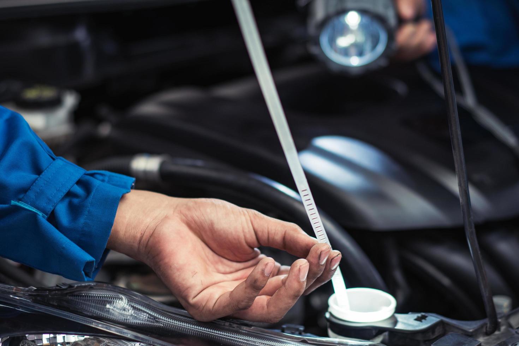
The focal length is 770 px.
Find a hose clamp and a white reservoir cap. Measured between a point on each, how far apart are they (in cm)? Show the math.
Hose clamp: pixel (147, 167), depth ≈ 81.0 cm
White reservoir cap: pixel (364, 305), depth ≈ 61.8 cm
Offset in the image plane ≈ 23.2 cm
Depth offset = 81.0 − 61.8 = 19.2 cm
Total distance = √(offset in the image plane² + depth offset²) = √(23.2² + 19.2²) = 30.1 cm
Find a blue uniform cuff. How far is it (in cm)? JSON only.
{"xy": [101, 216], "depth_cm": 63.2}
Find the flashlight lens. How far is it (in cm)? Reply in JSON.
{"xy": [353, 39], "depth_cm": 94.9}
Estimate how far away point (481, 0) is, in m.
1.087
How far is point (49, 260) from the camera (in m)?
0.623
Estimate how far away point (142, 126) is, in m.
0.972
